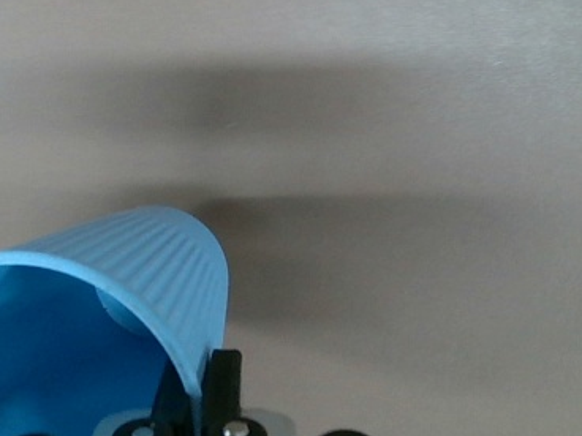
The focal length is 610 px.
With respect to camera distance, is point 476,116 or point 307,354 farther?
point 307,354

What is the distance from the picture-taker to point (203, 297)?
0.180 m

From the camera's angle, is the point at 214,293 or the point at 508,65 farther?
the point at 508,65

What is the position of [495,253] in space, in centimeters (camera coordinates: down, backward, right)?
(1.4, -25.9, 8.3)

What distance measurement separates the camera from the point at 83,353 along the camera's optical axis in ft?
0.721

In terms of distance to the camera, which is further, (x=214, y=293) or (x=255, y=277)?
(x=255, y=277)

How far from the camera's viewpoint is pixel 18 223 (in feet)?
0.919

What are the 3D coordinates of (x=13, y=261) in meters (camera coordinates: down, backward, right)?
(0.010, -0.138, -0.064)

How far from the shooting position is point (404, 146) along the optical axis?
0.252 m

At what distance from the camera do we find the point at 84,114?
0.263 metres

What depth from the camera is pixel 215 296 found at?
0.206m

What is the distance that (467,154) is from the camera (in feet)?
0.820

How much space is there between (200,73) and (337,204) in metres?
0.080

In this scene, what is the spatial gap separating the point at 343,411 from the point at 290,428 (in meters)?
0.058

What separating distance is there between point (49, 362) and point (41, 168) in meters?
0.104

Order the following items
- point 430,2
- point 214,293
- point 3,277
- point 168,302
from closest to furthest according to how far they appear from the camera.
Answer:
point 168,302, point 3,277, point 214,293, point 430,2

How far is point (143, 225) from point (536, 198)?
0.155m

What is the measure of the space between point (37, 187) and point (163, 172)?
2.44 inches

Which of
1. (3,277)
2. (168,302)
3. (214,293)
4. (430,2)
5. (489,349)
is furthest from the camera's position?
(489,349)

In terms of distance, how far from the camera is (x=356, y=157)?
25.5 cm

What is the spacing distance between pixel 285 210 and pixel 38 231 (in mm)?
117

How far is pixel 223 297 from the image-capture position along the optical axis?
22.7 centimetres

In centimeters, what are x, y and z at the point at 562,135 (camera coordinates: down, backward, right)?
(-3.3, -24.5, 10.6)
